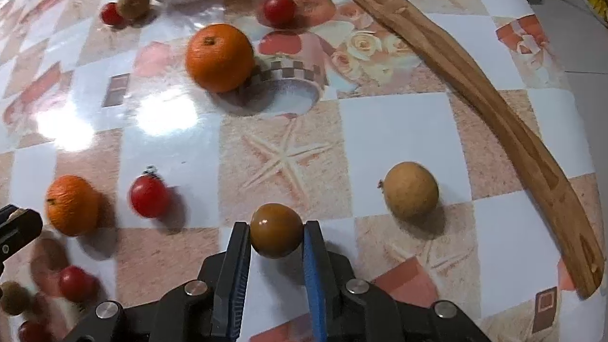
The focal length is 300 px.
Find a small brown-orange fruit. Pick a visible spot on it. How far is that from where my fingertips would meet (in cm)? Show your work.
Where the fingertips would meet: pixel (276, 238), depth: about 12.9 cm
Small brown-orange fruit: pixel (277, 232), depth: about 10.7 cm
Forward = object depth - fingertip depth = 10.7 - 12.9 = -2.2 cm
Right of the fingertips: about 0.0 cm
Down from the fingertips: about -0.9 cm
Straight-line distance = sqrt(forward^2 + right^2 + down^2) = sqrt((-2.2)^2 + 0.0^2 + (-0.9)^2) = 2.4 cm
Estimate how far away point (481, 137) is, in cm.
13.6
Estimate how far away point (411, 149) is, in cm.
14.1
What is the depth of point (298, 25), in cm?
17.5
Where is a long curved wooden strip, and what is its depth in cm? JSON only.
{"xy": [450, 60], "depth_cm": 14.0}
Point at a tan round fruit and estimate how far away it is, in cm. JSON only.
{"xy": [411, 190], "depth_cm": 11.4}
